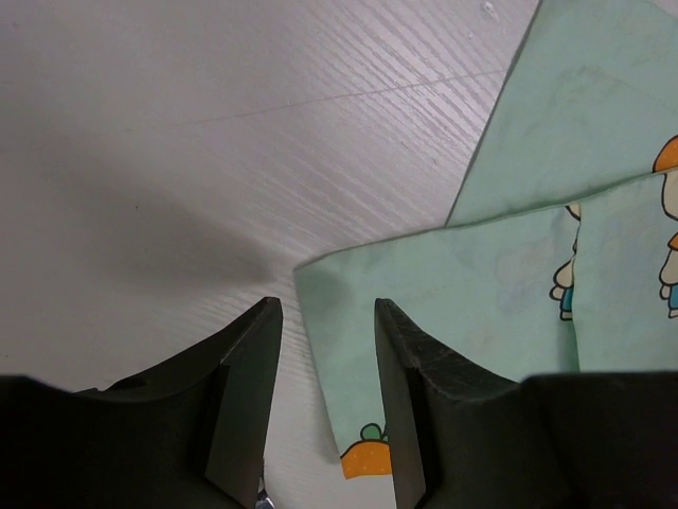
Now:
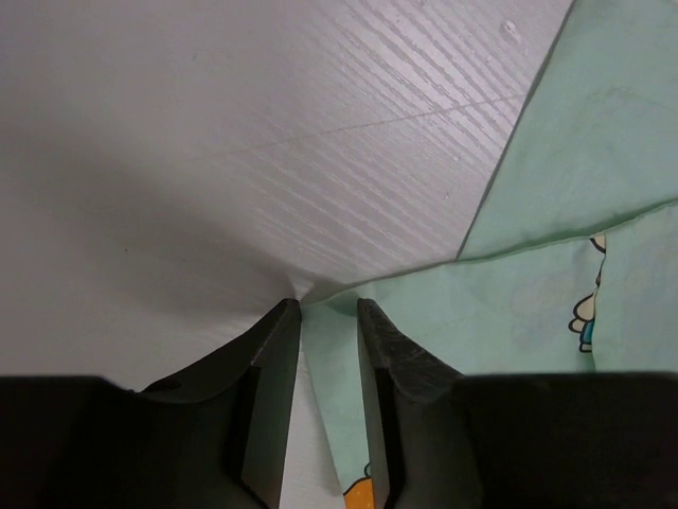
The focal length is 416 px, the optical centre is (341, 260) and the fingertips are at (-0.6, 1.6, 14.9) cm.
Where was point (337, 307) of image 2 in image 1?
[330, 269]
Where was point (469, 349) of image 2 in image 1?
[459, 315]
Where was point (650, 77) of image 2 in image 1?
[617, 58]
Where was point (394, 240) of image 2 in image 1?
[386, 204]
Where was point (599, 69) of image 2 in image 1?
[570, 49]
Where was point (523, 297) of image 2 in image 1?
[507, 264]
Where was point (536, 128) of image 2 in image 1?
[516, 102]
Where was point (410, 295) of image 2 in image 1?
[401, 260]
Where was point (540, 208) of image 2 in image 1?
[521, 177]
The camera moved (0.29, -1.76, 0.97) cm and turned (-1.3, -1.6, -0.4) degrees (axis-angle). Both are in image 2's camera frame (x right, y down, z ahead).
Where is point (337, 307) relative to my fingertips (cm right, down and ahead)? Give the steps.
Match in image 1: (330, 269)
Lens distortion: small
With the camera's turn undone = (330, 269) rotated by (1.3, 1.6, 0.4) degrees = (342, 260)
Parallax in y = 260 − 307 = -47 px
Pixels from centre = 260 − 260 = 0 px
Depth = (focal length × move down − pixels from centre × move ahead) / parallax = (416 × (-1.76) − 0 × 0.97) / (-47) = (-732.16 − 0) / (-47) = -732.16 / (-47) = 15.6 cm
Right of the camera = (x − centre x) × depth / focal length = (337 − 341) × 15.6 / 416 = -0.1 cm
Down from the camera = (y − centre y) × depth / focal length = (307 − 260) × 15.6 / 416 = 1.8 cm
Offset = (right, down, depth) − fingertips = (-0.1, 1.8, 15.6) − (-0.6, 1.6, 14.9) = (0.5, 0.2, 0.7) cm
Between the fingers? yes
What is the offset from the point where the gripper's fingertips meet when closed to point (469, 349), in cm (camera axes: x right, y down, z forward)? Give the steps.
Match in image 1: (459, 315)
Lens distortion: small
With the camera's turn undone = (459, 315) rotated by (1.3, 1.6, 0.4) degrees = (471, 307)
Parallax in y = 307 − 349 = -42 px
Pixels from centre = 307 − 260 = 47 px
Depth = (focal length × move down − pixels from centre × move ahead) / parallax = (416 × (-1.76) − 47 × 0.97) / (-42) = (-732.16 − 45.59) / (-42) = -777.75 / (-42) = 18.5 cm
Right of the camera = (x − centre x) × depth / focal length = (469 − 341) × 18.5 / 416 = 5.7 cm
Down from the camera = (y − centre y) × depth / focal length = (349 − 260) × 18.5 / 416 = 4.0 cm
Offset = (right, down, depth) − fingertips = (5.7, 4.0, 18.5) − (-0.6, 1.6, 14.9) = (6.3, 2.4, 3.6) cm
Between the fingers? no
